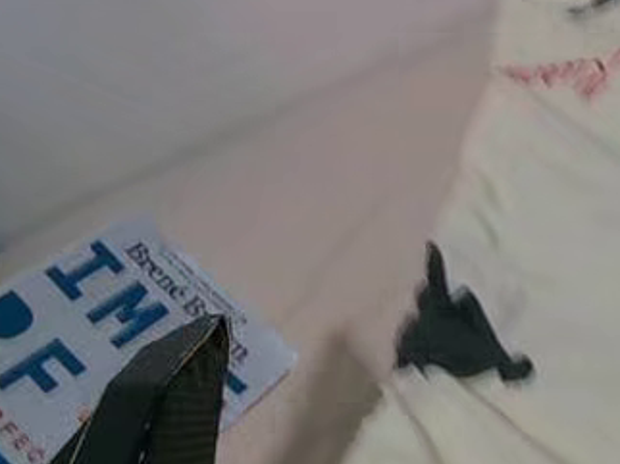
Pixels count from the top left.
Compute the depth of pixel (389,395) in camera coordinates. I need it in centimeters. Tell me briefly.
I'd say 48.2 cm.
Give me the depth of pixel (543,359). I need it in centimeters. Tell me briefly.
Pixel (543,359) sits about 42.3 cm away.
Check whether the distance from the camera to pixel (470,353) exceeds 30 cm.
Yes.
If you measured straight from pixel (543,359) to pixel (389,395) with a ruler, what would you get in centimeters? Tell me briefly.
Straight line: 10.5 cm.
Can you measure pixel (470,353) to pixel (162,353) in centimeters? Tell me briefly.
Just about 38.9 cm.
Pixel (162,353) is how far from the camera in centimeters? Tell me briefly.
Somewhere near 9.7 cm.
